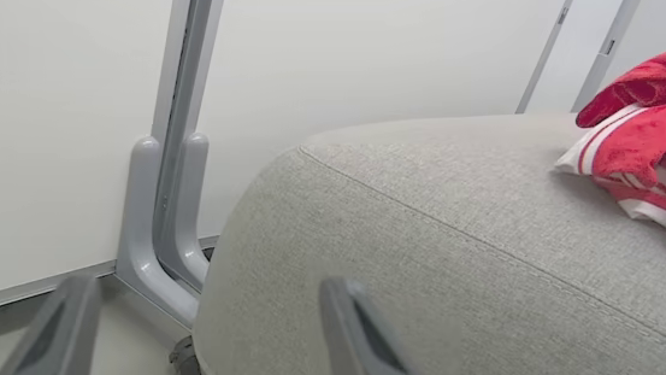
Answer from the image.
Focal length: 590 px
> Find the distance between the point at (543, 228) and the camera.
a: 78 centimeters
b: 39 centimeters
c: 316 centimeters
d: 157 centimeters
b: 39 centimeters
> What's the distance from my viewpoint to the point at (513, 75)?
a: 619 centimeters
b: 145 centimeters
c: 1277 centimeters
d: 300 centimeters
b: 145 centimeters
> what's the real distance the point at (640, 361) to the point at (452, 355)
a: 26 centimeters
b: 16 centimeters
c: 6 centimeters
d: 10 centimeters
d: 10 centimeters
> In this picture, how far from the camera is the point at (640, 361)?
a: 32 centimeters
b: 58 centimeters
a: 32 centimeters
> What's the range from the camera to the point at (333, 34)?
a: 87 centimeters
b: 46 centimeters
a: 87 centimeters
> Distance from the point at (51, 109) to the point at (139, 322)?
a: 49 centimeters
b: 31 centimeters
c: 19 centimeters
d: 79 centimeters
b: 31 centimeters
